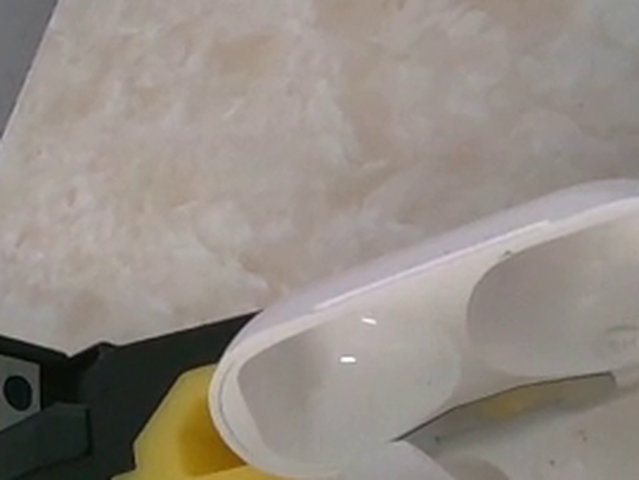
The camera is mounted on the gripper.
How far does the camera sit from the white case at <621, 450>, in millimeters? 101
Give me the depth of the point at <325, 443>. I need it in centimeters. 11.0
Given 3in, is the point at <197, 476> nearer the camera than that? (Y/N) N.
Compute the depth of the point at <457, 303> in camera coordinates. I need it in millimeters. 98
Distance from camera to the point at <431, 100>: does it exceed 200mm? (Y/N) Y.
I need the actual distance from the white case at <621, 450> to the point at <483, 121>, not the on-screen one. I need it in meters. 0.350
